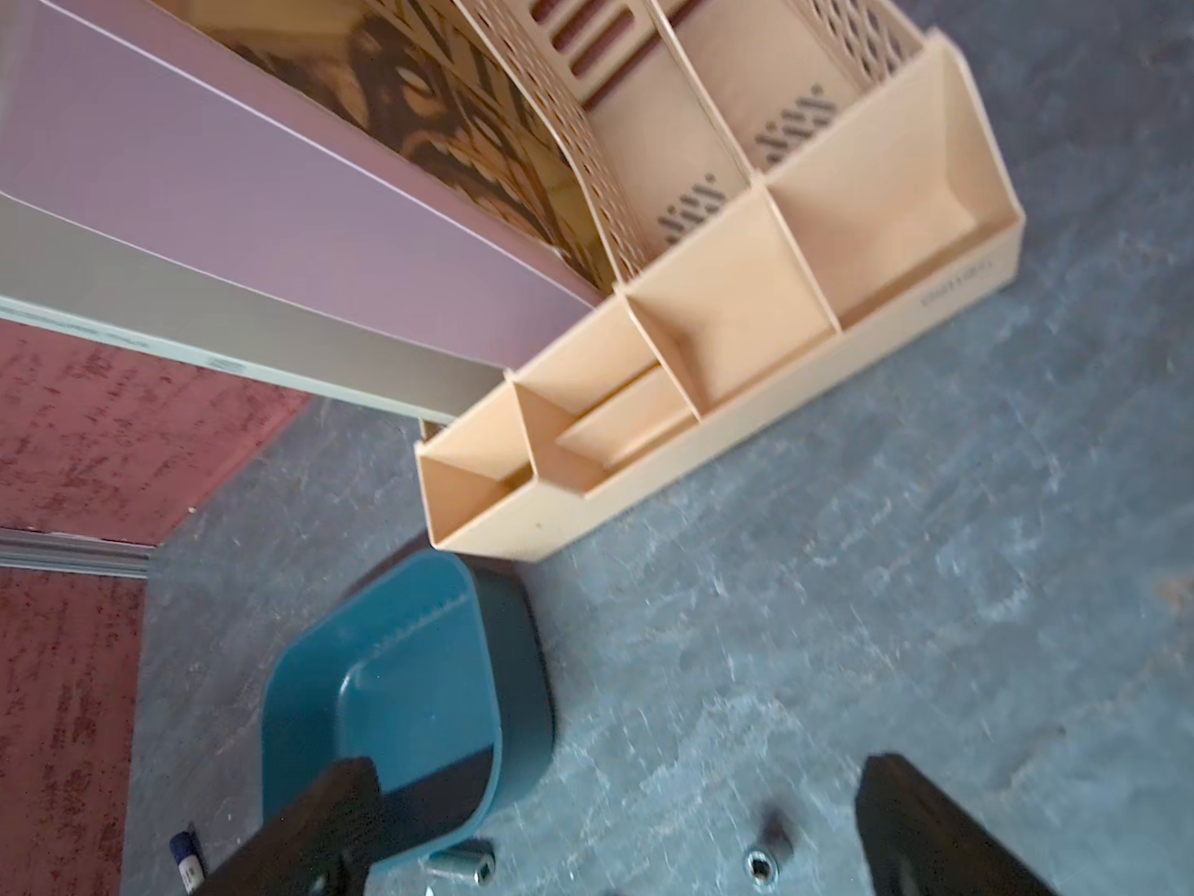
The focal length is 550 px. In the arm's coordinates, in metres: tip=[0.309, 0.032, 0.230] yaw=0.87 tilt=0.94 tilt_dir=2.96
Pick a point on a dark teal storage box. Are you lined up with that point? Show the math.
Dark teal storage box: at (410, 683)
Spot straight below the gripper: (862, 718)
Error right in the image ≈ -0.333 m
Error up in the image ≈ 0.009 m
Image right, in the arm's axes = (cos(yaw), sin(yaw)) = (cos(0.87), sin(0.87)) = (0.645, 0.764)
Image up, in the arm's axes = (-sin(yaw), cos(yaw)) = (-0.764, 0.645)
Move = error right × image right + error up × image up = -0.333 × (0.645, 0.764) + 0.009 × (-0.764, 0.645) = (-0.222, -0.249) m
Target = tip + move = (0.309, 0.032) + (-0.222, -0.249) = (0.087, -0.217) m
Length of the move = √((-0.222)² + (-0.249)²) = 0.334 m
Lined up (within 0.02 m)? 0.334 ≥ 0.02, so no
